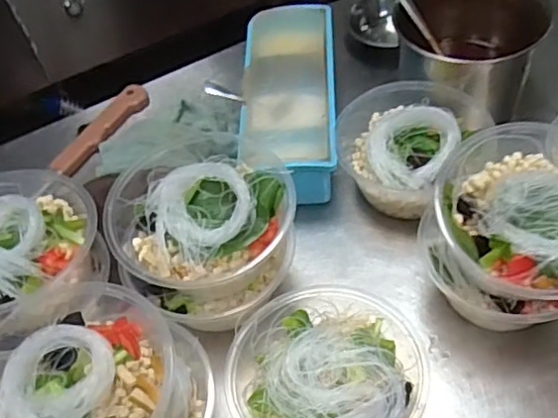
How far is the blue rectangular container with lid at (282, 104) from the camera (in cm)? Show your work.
Opposite edges: (300, 4), (300, 205)
Actual span ≈ 24.4 cm
Span in pixels = 205 - 4 = 201 px
Focal length ≈ 590 px
Depth = focal length × actual span / span in pixels = 590 × 24.4 / 201 = 71.6 cm
